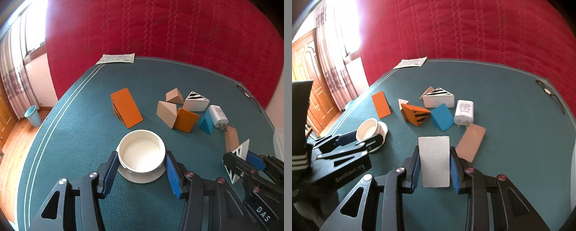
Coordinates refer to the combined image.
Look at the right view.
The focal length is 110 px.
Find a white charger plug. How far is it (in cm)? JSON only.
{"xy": [464, 110], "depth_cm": 17.2}
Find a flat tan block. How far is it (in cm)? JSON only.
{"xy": [470, 142], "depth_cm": 14.1}
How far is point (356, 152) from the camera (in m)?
0.10
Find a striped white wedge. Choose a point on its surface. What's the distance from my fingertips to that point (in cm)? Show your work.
Where the fingertips would meet: at (435, 150), depth ~ 12.9 cm
Striped white wedge: at (438, 99), depth ~ 20.2 cm
Ahead = object depth - fingertip depth = 20.2 - 12.9 = 7.3 cm
Right of the fingertips ~ 0.7 cm
Down from the fingertips ~ -7.5 cm
Distance = sqrt(ahead**2 + right**2 + down**2) = sqrt(7.3**2 + 0.7**2 + (-7.5)**2) = 10.5 cm
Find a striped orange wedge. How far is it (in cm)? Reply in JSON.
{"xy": [414, 114], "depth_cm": 17.1}
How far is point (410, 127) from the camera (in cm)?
19.2
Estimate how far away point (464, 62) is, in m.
0.40
